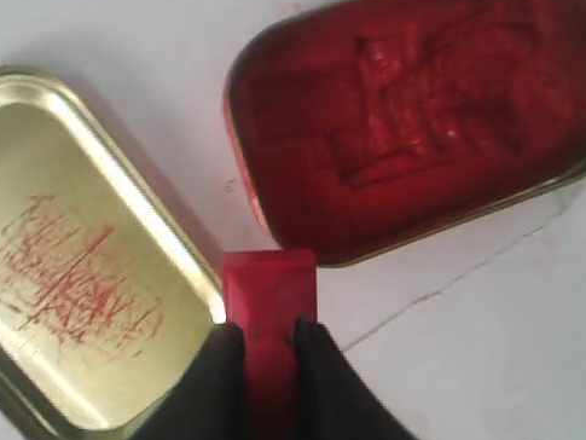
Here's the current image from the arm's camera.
Input: Estimate the distance from the camera to point [477, 299]. (Unit: millimetres)
Output: Around 239 millimeters
Input: From this vantage point, how far off is point [579, 256]? (Unit: millimetres)
Output: Around 244 millimeters
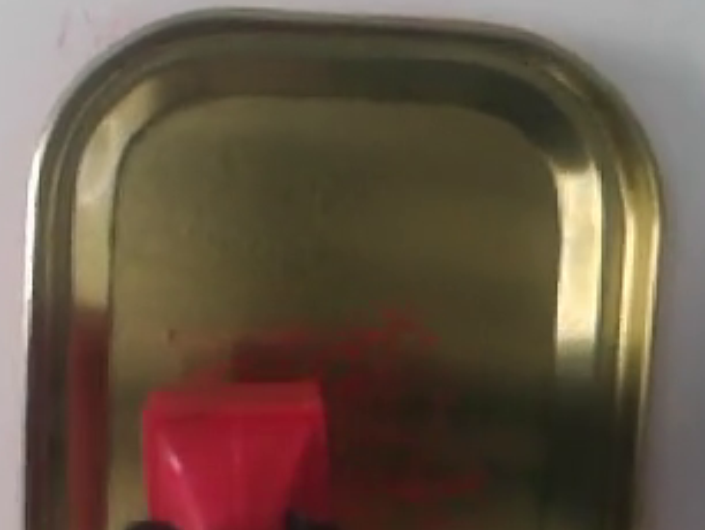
Input: Estimate the distance from the camera to point [123, 180]. (Unit: millimetres)
Output: Around 163 millimeters
Input: From this vantage point, how far off is point [378, 38]? (Unit: millimetres)
Output: Around 162 millimeters
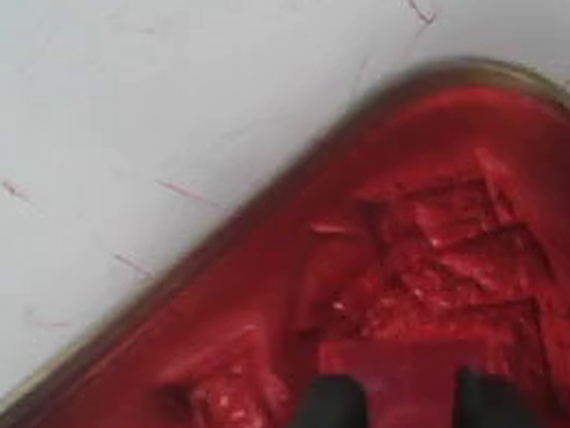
Input: Estimate the distance from the camera to point [5, 59]. (Unit: millimetres)
Output: Around 201 millimeters
Input: From this vantage point, how far off is point [499, 103]? (Unit: millimetres)
Output: Around 182 millimeters
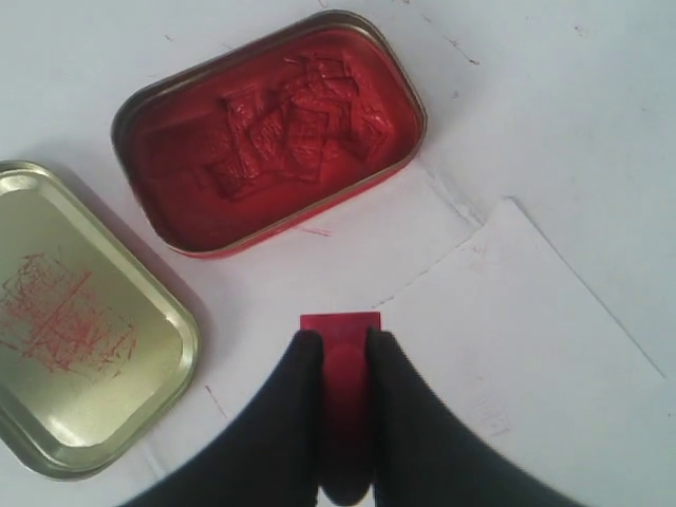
Input: Estimate the distance from the camera to point [233, 317]. (Unit: millimetres)
Output: Around 235 millimeters
Input: From this vantage point, how far off is point [195, 367]? (Unit: millimetres)
Output: Around 224 millimeters
